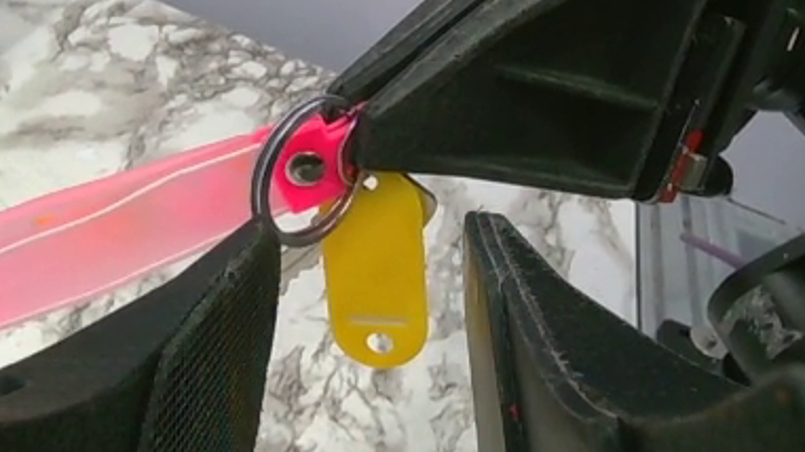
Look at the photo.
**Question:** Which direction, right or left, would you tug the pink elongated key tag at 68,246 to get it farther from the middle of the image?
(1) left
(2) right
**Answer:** (1) left

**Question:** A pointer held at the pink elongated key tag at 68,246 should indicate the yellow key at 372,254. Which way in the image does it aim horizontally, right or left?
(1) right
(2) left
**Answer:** (1) right

